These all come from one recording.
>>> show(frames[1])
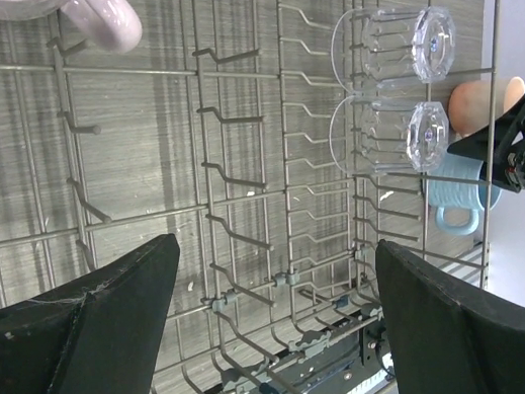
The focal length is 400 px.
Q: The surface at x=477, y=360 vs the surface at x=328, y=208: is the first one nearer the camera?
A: yep
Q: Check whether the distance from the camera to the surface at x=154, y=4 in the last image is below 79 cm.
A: yep
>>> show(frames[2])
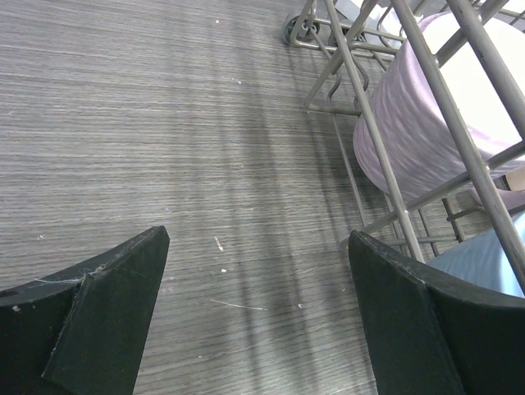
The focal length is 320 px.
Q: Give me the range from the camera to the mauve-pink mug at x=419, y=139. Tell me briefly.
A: Estimated at 17.7 cm.
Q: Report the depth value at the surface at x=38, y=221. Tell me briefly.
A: Looks like 18.0 cm.
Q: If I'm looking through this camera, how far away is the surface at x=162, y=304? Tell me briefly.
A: It's 18.4 cm away.
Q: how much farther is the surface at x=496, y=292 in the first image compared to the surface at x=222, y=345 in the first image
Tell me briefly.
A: Just about 40.9 cm.
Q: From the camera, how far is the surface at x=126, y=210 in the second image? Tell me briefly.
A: The depth is 19.9 cm.
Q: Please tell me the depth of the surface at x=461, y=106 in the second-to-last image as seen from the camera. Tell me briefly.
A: It's about 60.1 cm away.
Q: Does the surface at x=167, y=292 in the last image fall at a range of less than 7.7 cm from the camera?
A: nope
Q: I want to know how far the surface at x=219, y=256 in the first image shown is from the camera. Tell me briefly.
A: Estimated at 39.5 cm.
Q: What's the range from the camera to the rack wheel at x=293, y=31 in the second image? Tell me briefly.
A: 29.6 cm, roughly.
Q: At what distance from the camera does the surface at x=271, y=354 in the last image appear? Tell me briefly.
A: That's 19.2 cm.
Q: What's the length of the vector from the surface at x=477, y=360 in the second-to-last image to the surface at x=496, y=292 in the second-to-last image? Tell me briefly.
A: Approximately 86.7 cm.
